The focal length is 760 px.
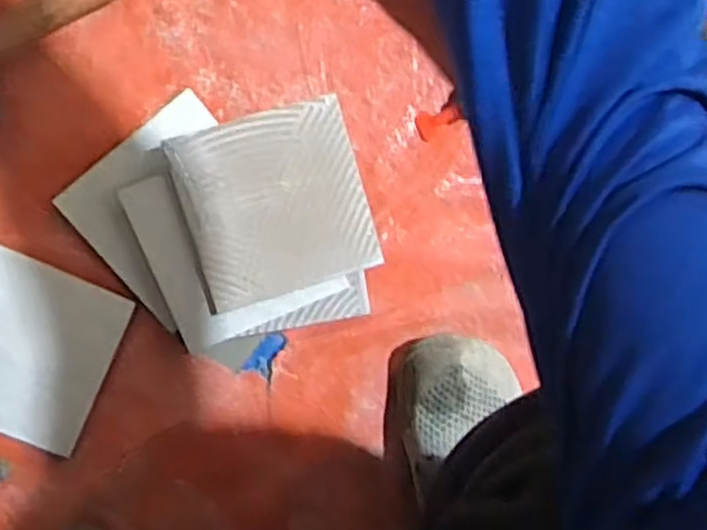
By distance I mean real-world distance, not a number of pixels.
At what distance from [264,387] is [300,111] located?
0.244 metres

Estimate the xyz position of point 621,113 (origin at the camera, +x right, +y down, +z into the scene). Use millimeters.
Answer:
(91, -51, 261)

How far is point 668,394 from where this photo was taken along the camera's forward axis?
22.8 cm

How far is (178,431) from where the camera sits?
2.203ft

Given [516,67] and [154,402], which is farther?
[154,402]

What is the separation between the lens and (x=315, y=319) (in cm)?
67.1

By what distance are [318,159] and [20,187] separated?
25.2 centimetres

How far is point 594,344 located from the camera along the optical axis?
247 millimetres

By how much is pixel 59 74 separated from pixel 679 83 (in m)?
0.522

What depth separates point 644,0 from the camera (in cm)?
26.8

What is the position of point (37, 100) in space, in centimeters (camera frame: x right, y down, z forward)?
(-26.2, -13.5, 63.6)

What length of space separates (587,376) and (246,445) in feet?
1.579

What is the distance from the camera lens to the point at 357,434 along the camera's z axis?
2.256 ft

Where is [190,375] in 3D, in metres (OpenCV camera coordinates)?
(-0.145, 0.098, 0.666)

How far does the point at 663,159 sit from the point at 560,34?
0.188 feet

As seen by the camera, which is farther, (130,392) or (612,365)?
(130,392)

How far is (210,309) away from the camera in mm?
639

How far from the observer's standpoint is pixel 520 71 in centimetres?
27.6

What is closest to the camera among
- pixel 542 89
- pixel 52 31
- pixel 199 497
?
pixel 542 89

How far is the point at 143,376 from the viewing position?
66.1cm

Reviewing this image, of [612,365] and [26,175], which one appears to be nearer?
[612,365]

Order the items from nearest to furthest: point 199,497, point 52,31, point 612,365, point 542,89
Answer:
point 612,365, point 542,89, point 52,31, point 199,497

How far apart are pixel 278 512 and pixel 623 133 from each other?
53.5cm
